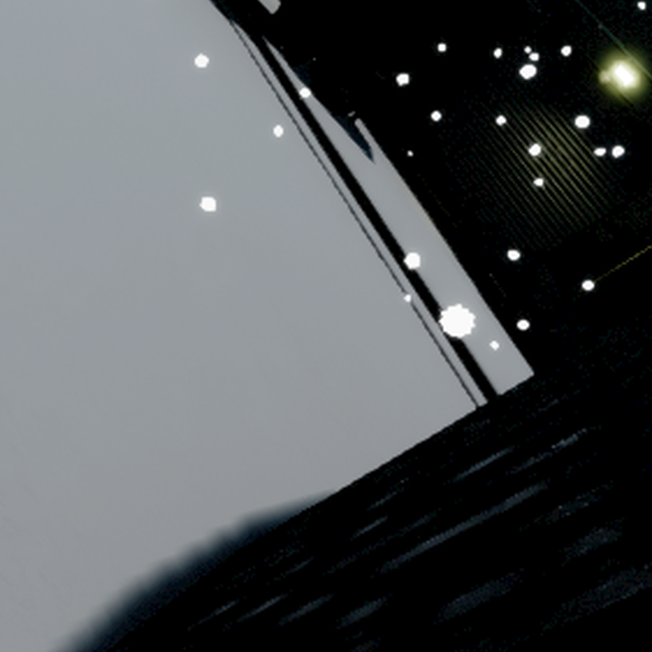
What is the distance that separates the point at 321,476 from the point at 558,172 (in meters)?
13.5

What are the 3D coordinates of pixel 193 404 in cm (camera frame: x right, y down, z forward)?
(-91, 51, 502)

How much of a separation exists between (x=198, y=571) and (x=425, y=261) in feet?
29.7

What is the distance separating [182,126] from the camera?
7.87m

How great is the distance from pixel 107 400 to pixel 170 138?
12.9 ft

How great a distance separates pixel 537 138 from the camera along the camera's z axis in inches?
695

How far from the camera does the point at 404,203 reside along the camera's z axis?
14.3 m

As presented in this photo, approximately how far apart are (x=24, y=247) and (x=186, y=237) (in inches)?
83.2

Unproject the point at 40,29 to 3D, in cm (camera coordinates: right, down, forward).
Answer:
(-266, -277, 635)

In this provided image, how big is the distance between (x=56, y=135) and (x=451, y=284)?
871 centimetres

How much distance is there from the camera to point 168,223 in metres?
6.22

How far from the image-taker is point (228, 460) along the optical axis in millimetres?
5001

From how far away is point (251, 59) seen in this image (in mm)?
12555

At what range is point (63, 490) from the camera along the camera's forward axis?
364 centimetres

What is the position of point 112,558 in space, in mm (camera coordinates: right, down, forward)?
(-1062, 1120, 3674)

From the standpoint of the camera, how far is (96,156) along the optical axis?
5.85 metres

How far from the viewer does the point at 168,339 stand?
5.20m

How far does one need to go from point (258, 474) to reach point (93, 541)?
5.64ft
